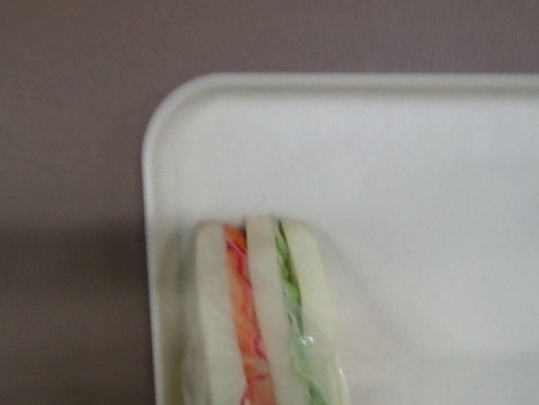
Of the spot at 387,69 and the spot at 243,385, the spot at 243,385 is higher.
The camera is 0.233 m above the table.
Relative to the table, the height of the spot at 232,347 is 0.055 m.
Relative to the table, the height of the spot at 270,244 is 0.017 m.
